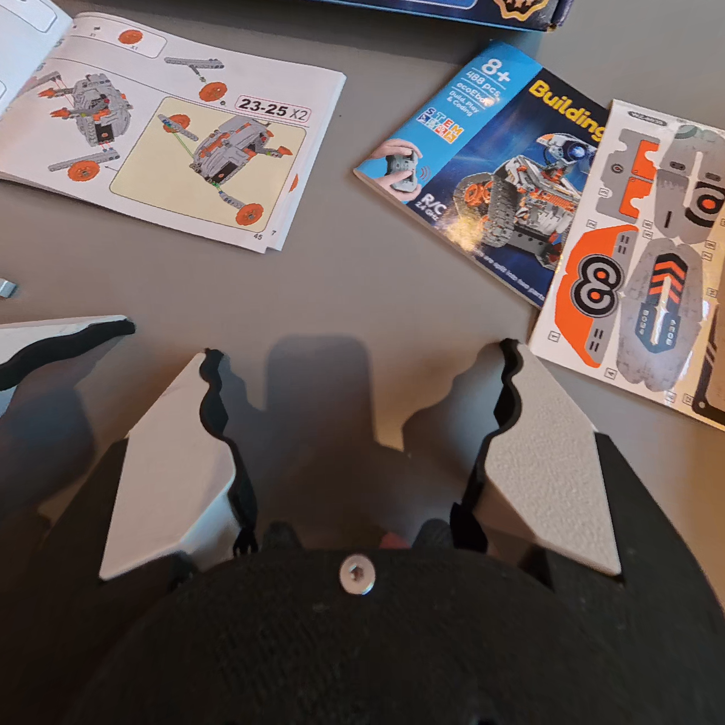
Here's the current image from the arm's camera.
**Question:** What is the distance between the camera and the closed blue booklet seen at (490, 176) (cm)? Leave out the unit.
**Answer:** 16.3

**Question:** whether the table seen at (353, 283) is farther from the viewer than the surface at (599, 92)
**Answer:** no

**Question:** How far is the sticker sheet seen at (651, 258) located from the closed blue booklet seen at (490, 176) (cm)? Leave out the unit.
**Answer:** 9.0

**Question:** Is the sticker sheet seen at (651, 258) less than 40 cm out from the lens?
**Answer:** yes

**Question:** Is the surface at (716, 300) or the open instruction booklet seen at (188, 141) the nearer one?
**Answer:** surface at (716, 300)

